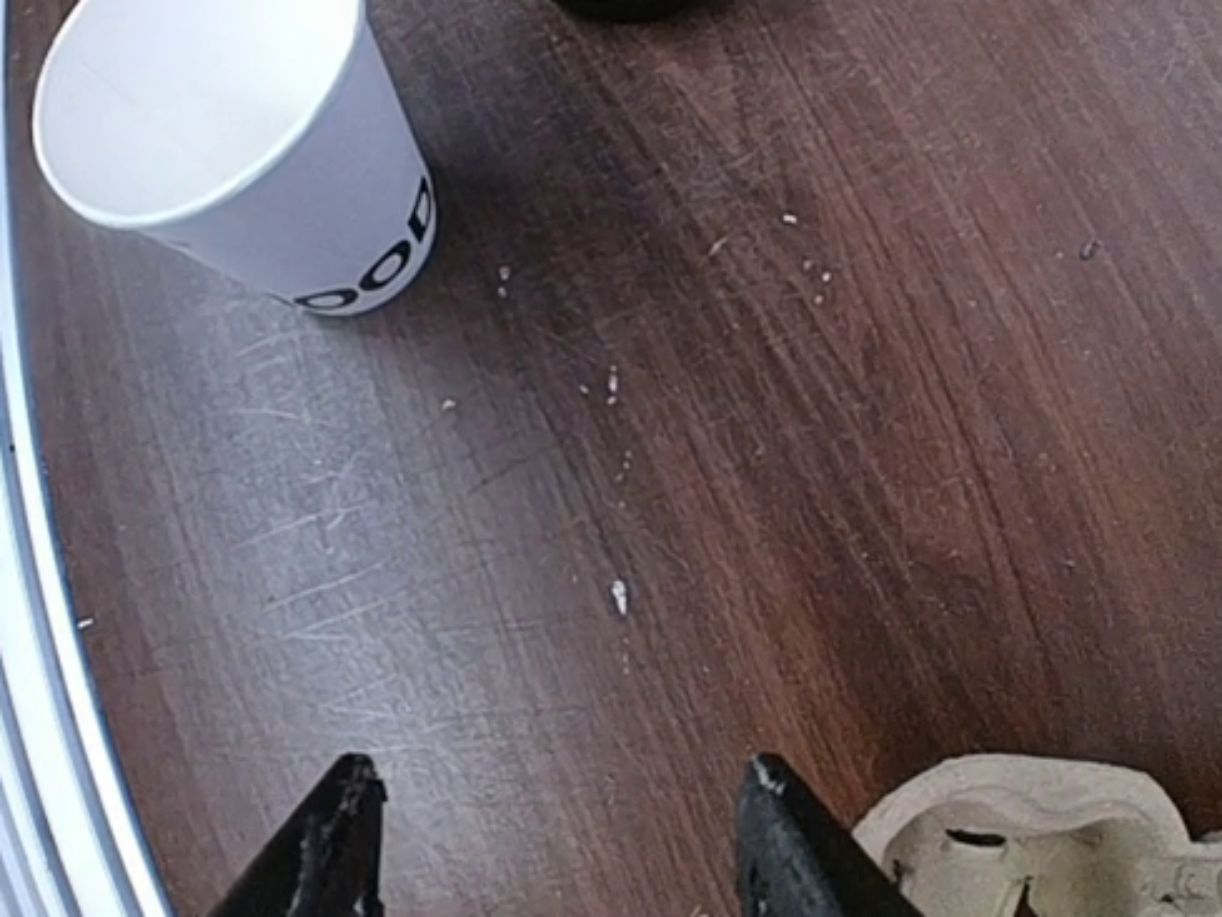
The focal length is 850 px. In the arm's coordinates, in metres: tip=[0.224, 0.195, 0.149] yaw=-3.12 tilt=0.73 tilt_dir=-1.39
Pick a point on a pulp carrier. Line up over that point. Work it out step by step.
Pulp carrier: pixel (1035, 855)
Where the gripper would land: (628, 690)
Gap right in the image ≈ 0.121 m
Gap up in the image ≈ -0.063 m
Image right, in the arm's axes = (cos(yaw), sin(yaw)) = (cos(-3.12), sin(-3.12)) = (-1.000, -0.022)
Image up, in the arm's axes = (-sin(yaw), cos(yaw)) = (0.022, -1.000)
Move = gap right × image right + gap up × image up = 0.121 × (-1.000, -0.022) + (-0.063) × (0.022, -1.000) = (-0.122, 0.060) m
Goal = tip + move = (0.224, 0.195) + (-0.122, 0.060) = (0.102, 0.255) m
Distance to move = √((-0.122)² + 0.060²) = 0.136 m
Already lined up (within 0.02 m)? 0.136 ≥ 0.02, so no
